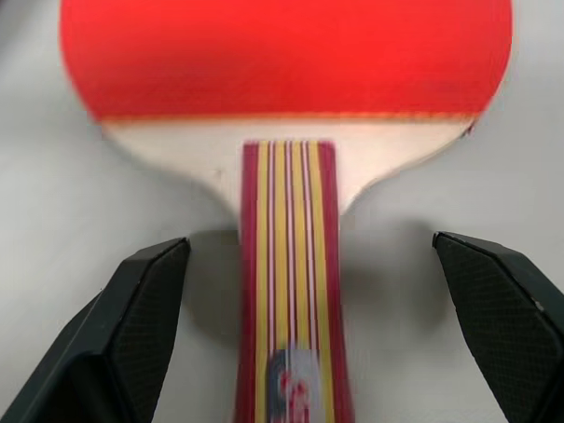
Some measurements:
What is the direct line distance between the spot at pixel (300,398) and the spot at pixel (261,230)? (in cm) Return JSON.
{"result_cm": 4.0}
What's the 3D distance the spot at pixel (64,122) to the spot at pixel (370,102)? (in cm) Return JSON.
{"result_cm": 9.9}
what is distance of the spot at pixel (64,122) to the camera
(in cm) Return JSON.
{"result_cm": 11.9}
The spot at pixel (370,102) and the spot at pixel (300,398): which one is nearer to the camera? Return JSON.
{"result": "spot at pixel (300,398)"}
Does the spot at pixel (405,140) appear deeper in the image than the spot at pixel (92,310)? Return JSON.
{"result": true}
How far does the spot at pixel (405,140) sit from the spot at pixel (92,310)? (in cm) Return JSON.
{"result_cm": 9.4}
